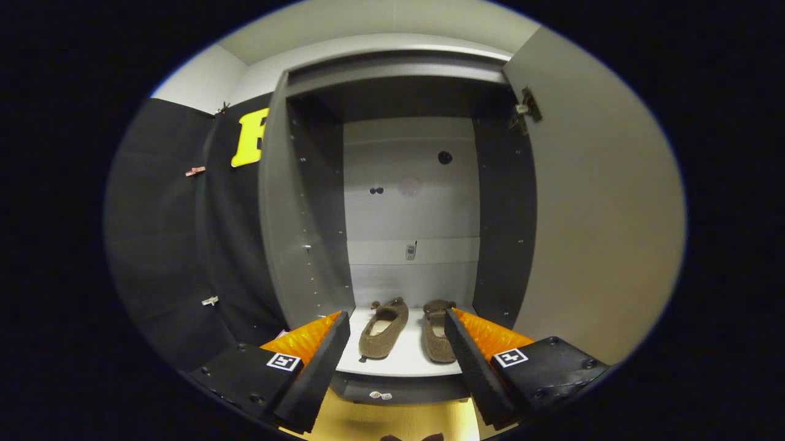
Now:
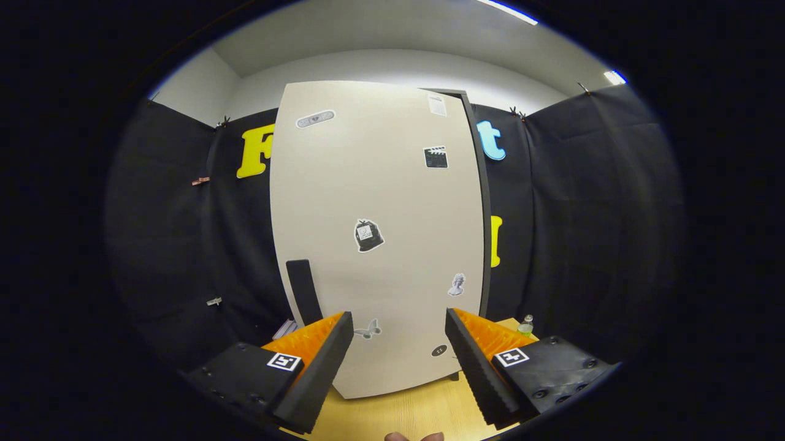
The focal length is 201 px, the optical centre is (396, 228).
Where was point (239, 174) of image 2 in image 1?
[234, 162]
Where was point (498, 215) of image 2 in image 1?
hidden
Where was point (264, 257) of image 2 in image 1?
[258, 253]
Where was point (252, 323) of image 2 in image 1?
[250, 323]
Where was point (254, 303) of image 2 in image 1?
[251, 303]
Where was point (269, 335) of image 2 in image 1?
[268, 336]
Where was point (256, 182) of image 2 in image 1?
[249, 170]
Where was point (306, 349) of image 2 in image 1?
on the gripper
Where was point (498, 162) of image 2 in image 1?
hidden
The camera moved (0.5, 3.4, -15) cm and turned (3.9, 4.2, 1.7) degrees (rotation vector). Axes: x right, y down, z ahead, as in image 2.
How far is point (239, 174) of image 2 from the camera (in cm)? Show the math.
Match in image 1: (234, 162)
Lens distortion: too large to triangulate
Depth ≈ 78.3 cm
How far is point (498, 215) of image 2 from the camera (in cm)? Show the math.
Match in image 1: hidden, so can't triangulate
Depth ≈ 101.2 cm
